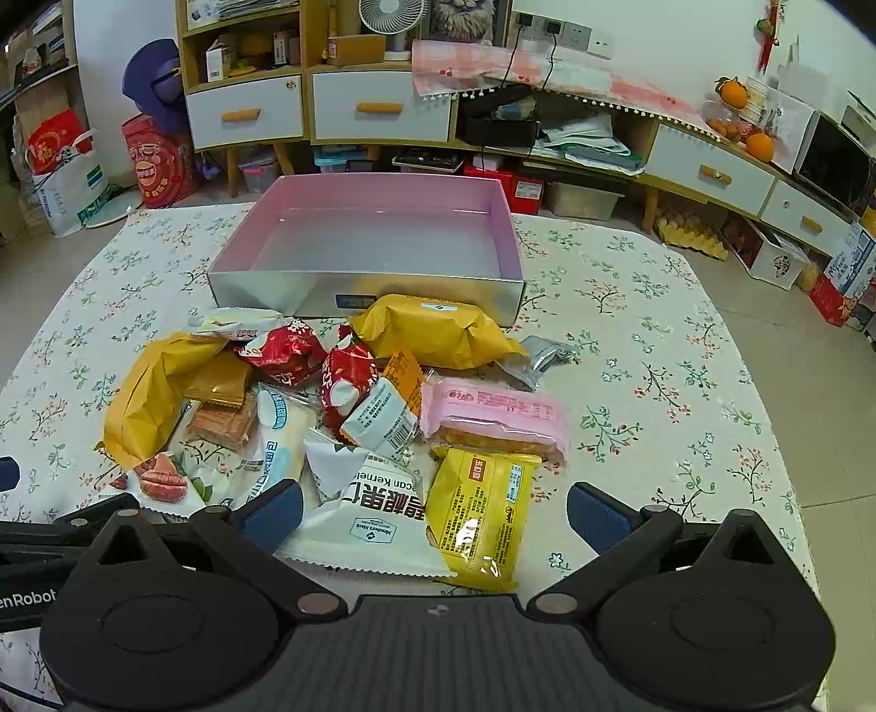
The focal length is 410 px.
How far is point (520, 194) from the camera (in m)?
1.031
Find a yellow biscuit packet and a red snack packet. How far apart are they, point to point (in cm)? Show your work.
Yellow biscuit packet: pixel (445, 334), depth ≈ 25.5 cm
Red snack packet: pixel (290, 352), depth ≈ 23.5 cm
Offset across the image ≈ 9.5 cm
Depth offset = 25.5 − 23.5 = 2.0 cm
Distance = √(offset across the image² + depth offset²) = √(9.5² + 2.0²) = 9.7 cm
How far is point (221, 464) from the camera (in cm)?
23.1
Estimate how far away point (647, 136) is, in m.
0.837
